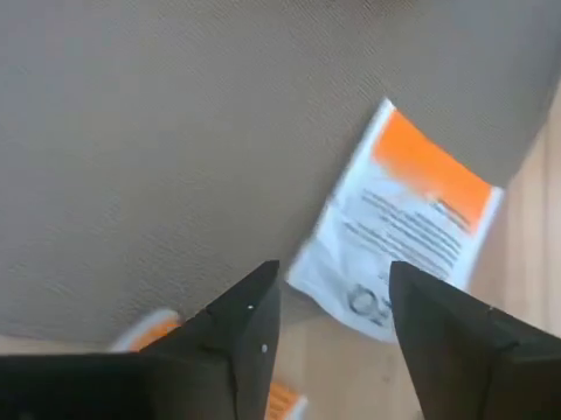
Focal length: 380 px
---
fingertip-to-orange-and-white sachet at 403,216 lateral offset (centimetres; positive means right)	+2.7
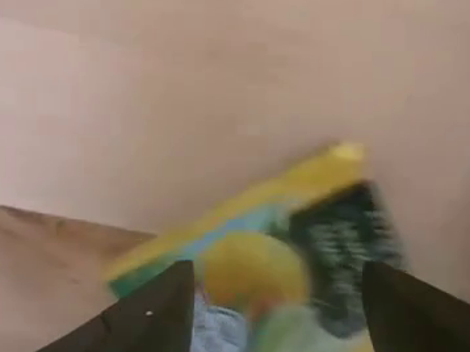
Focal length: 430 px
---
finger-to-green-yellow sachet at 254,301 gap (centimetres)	1.7
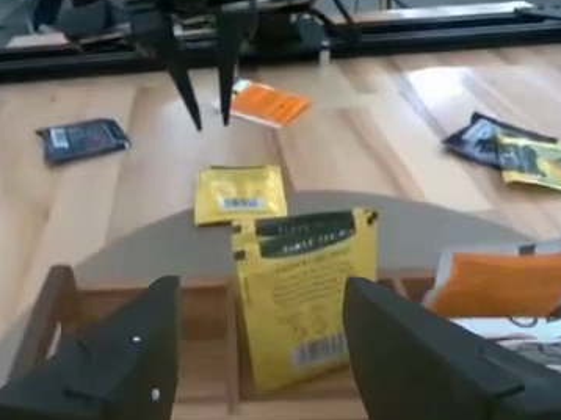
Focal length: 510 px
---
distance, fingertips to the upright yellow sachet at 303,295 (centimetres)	11.8
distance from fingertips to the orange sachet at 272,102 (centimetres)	41.2
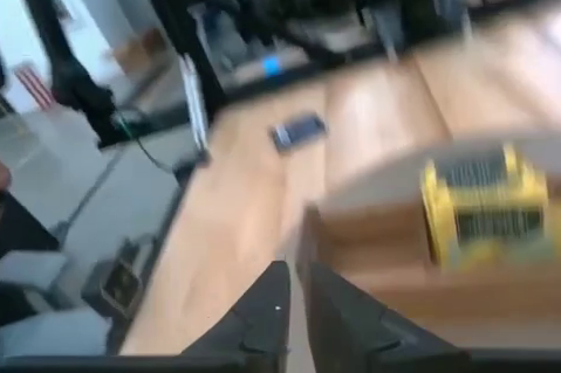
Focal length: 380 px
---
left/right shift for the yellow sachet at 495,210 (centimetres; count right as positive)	+12.0
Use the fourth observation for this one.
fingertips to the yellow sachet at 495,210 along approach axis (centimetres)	10.4
